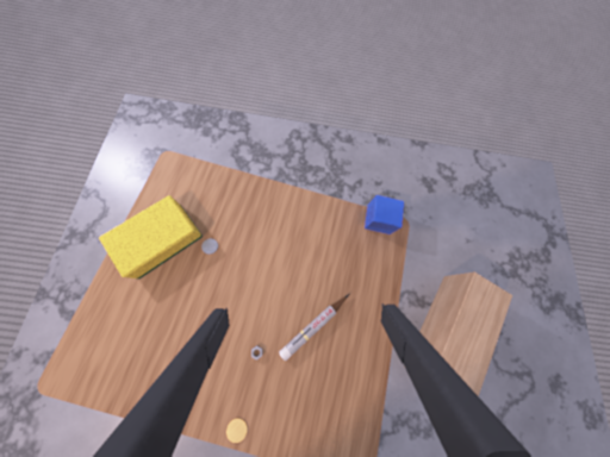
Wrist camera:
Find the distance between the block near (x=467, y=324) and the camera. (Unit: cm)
Its depth is about 25.8 centimeters.
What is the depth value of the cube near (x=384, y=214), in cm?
Somewhere near 30.8 centimeters.
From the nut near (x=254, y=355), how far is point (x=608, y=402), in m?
roughly 1.452 meters
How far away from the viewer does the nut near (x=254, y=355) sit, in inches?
It's roughly 11.0 inches from the lens.
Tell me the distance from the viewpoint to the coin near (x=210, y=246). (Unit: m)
0.314 meters.
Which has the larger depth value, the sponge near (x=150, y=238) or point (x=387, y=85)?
Point (x=387, y=85) is deeper.
